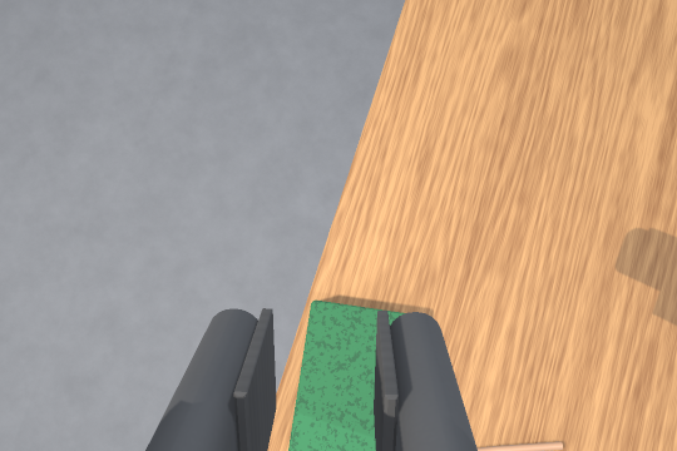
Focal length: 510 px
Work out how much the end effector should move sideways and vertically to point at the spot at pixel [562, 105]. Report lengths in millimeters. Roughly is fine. Right: 178 mm; up: 10 mm
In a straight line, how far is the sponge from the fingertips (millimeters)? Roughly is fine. 260 mm
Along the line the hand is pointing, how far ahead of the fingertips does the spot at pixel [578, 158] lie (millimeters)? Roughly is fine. 323 mm
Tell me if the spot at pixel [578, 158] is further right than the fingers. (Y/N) Y
